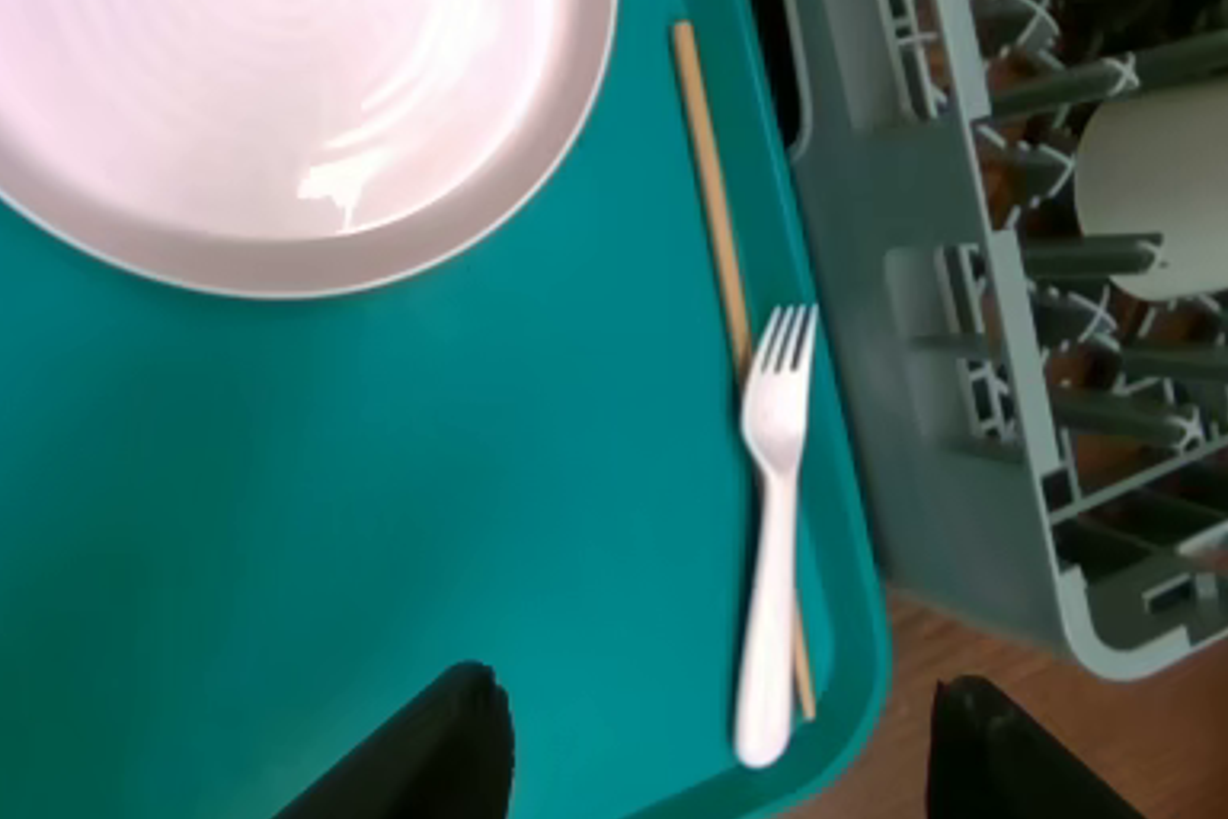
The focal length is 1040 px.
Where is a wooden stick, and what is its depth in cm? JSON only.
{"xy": [679, 30], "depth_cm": 33.1}
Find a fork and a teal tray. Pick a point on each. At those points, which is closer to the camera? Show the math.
Fork: pixel (778, 372), depth ≈ 33.8 cm
Teal tray: pixel (126, 519), depth ≈ 28.4 cm
Depths: 28.4 < 33.8
Answer: teal tray
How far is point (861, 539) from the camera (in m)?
0.353
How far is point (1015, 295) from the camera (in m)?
0.269
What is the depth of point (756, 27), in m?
0.336
